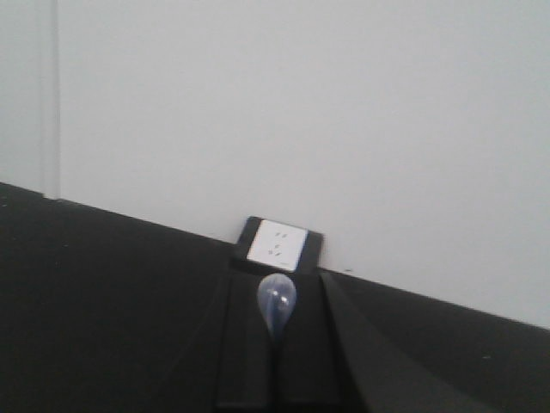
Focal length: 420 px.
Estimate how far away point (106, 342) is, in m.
0.539
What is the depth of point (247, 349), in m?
0.087
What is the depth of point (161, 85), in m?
0.772
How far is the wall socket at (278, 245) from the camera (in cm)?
76.1
